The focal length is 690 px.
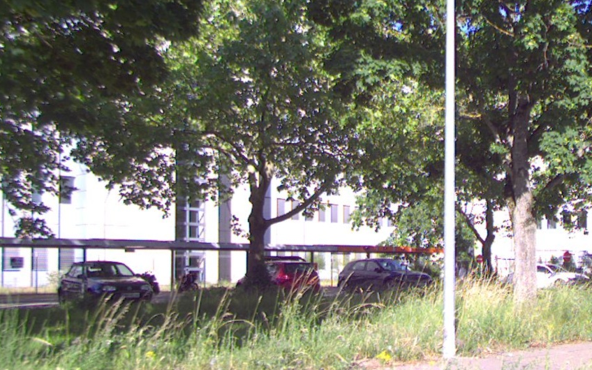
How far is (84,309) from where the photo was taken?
713 inches

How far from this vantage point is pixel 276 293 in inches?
854

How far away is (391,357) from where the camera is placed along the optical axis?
9.04 meters

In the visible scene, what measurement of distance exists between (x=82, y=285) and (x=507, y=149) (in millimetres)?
11955

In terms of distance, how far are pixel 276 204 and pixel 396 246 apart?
2328 cm

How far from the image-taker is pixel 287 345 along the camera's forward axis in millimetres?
8256

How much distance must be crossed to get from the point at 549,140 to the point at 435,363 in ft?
15.3

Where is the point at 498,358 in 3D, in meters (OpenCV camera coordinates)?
(2.70, 2.22, 8.84)

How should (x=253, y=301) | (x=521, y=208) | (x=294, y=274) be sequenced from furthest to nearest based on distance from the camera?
(x=294, y=274) > (x=253, y=301) > (x=521, y=208)

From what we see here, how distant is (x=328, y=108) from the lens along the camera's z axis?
1977 centimetres

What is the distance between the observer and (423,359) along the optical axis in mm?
9060

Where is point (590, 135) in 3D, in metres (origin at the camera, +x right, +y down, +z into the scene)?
(4.96, -0.82, 11.23)

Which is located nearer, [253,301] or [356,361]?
[356,361]

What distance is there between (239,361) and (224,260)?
48.9 meters

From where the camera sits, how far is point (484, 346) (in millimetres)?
9285

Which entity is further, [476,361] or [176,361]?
[476,361]

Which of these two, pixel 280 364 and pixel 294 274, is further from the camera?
pixel 294 274

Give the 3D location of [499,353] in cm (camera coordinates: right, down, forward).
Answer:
(287, 229, 937)

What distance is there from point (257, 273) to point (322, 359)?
14.6m

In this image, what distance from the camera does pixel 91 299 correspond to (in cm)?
1910

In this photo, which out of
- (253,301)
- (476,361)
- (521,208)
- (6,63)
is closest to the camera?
(6,63)

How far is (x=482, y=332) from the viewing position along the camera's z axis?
10.2m

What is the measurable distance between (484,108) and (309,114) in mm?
5176
